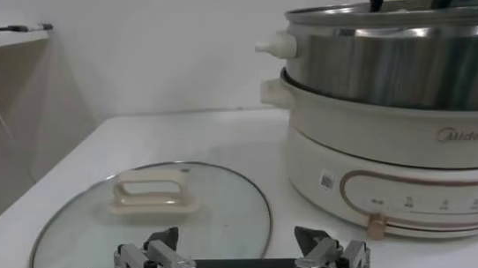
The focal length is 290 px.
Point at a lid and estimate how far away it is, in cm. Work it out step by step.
Position in the image: (195, 197)
Edge pixels: (30, 263), (262, 193)
Apparent size = √((262 − 30)² + (263 − 193)²) = 242 px
Real size ≈ 28.7 cm
Depth = focal length × real size / apparent size = 290 × 28.7 / 242 = 34.4 cm
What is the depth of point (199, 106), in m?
0.711
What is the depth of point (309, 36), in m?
0.283
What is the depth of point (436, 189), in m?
0.265
